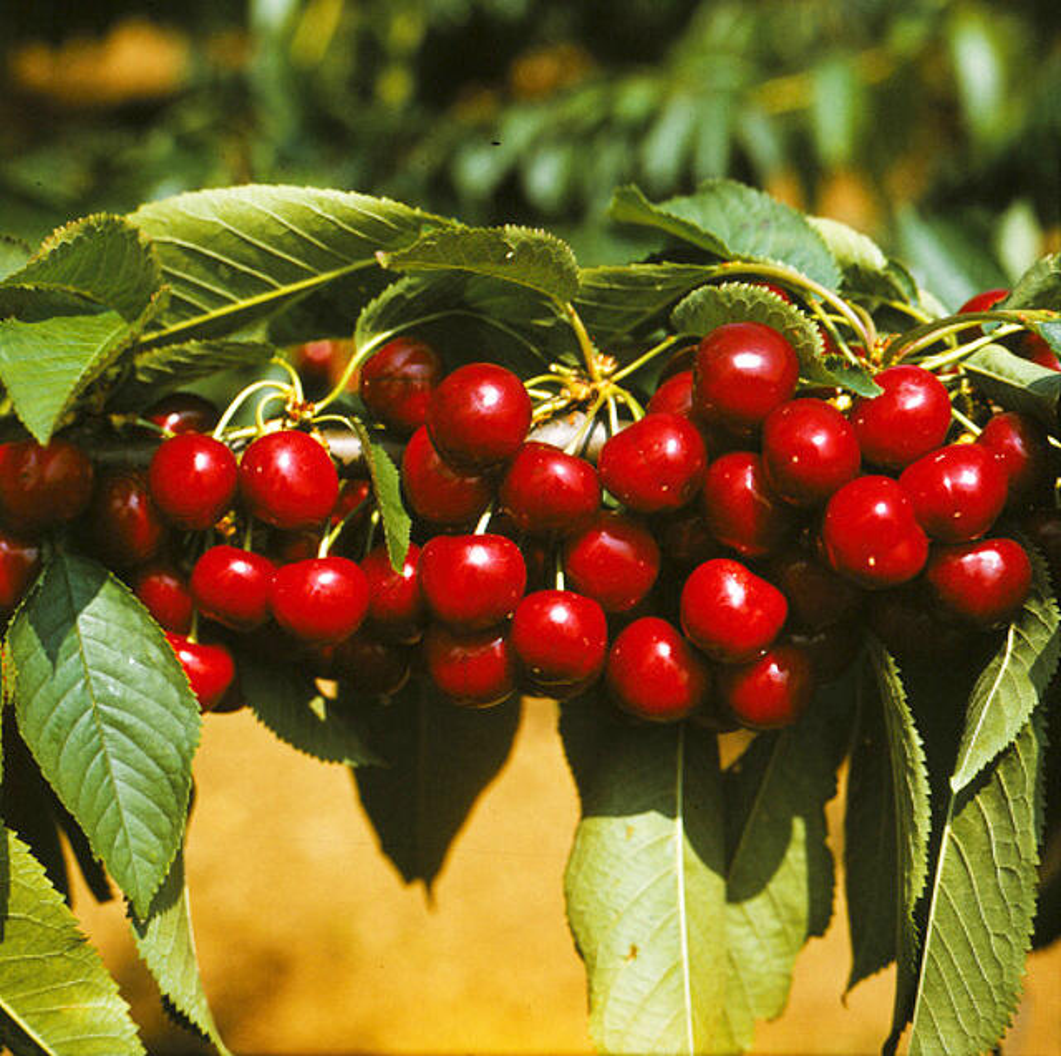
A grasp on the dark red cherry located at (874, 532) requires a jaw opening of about 0.9 in.
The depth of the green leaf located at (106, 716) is 14.0 in.
